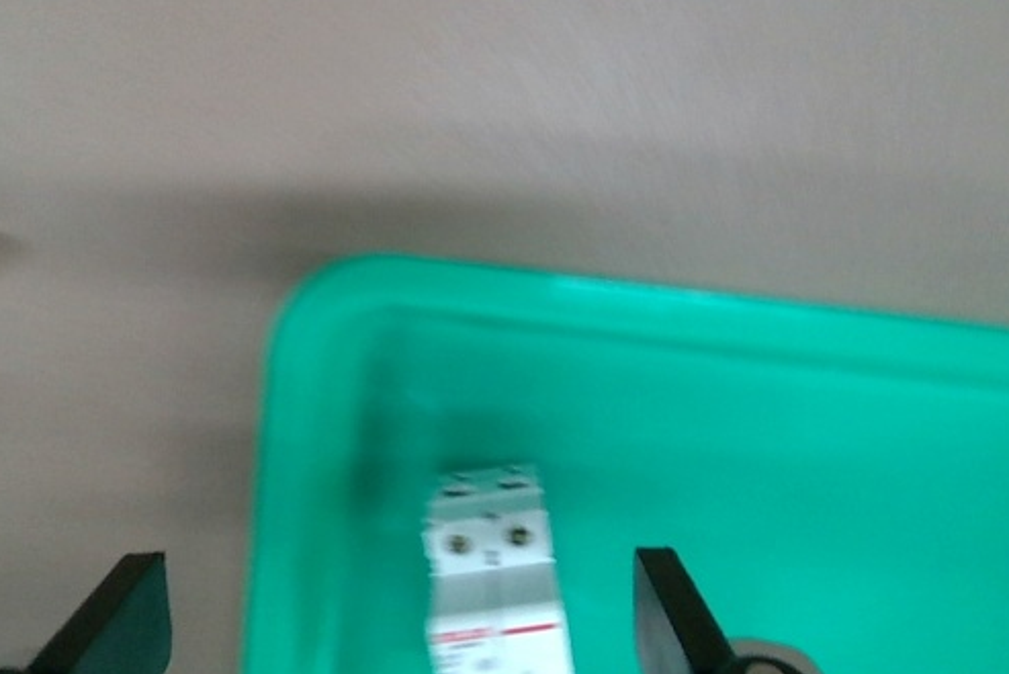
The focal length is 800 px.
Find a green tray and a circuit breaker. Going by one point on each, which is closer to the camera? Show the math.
Green tray: at (815, 459), depth ~ 26.0 cm
Circuit breaker: at (500, 629), depth ~ 21.0 cm
Depths: 21.0 < 26.0
Closer to the camera: circuit breaker
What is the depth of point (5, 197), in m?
0.261
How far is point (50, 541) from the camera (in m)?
0.280
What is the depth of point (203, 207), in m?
0.258
